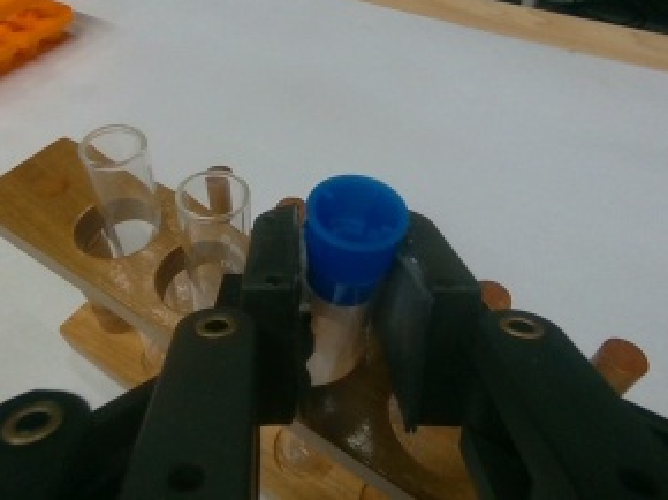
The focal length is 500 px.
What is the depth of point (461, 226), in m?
0.24
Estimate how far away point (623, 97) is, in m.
0.30
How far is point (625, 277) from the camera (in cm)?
21.4
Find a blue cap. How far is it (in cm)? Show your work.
Pixel: (355, 226)
Opposite edges: (357, 176), (357, 302)
Size in the image = 302 − 176 = 126 px
Physical size ≈ 2.2 cm
Distance = focal length × physical size / size in the image = 500 × 2.2 / 126 = 8.7 cm
